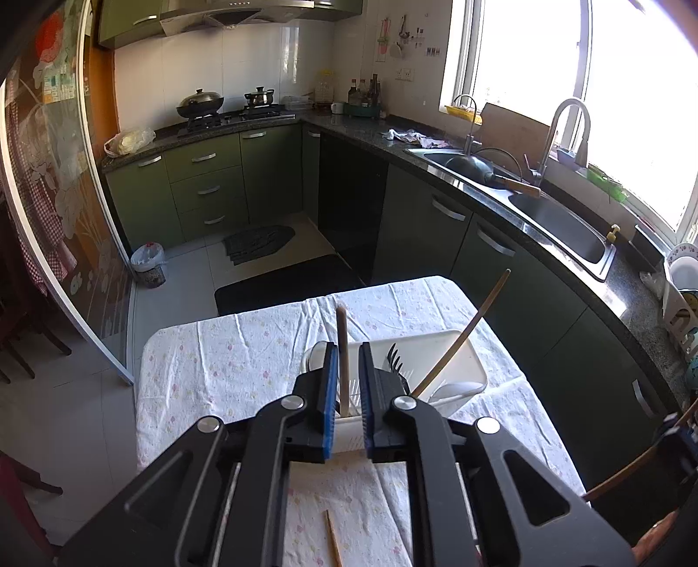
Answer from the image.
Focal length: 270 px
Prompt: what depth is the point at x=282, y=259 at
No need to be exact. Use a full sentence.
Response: The depth of the point at x=282, y=259 is 1.6 metres.

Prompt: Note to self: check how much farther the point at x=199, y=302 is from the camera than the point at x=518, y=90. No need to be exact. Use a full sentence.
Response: Seen from the camera, the point at x=199, y=302 lies further off than the point at x=518, y=90 by about 0.5 metres.

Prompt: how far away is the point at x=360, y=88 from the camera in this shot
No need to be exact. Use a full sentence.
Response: In camera coordinates, the point at x=360, y=88 has a depth of 1.5 metres.

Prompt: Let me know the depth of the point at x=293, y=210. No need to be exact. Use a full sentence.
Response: The camera depth at the point at x=293, y=210 is 1.9 metres.

